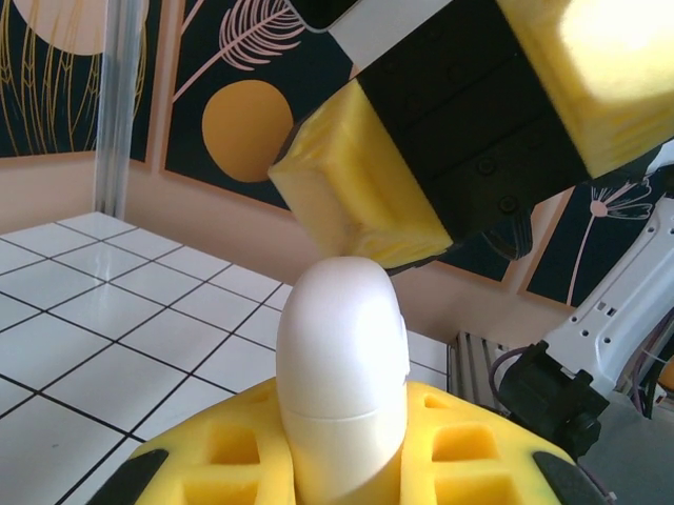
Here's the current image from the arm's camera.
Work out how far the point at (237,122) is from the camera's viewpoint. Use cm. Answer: roughly 74.5 cm
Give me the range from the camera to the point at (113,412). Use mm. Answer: roughly 393 mm
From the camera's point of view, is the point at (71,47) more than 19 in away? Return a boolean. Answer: true
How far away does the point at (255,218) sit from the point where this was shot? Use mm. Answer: roughly 788 mm
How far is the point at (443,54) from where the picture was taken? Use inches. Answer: roughly 4.8 in
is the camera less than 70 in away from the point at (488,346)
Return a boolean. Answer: true
